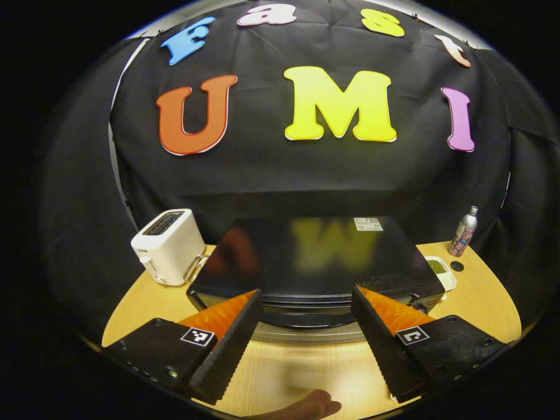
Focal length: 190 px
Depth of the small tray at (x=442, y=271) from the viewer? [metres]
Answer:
The small tray at (x=442, y=271) sits about 0.298m away.
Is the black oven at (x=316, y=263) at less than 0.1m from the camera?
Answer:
Nope.
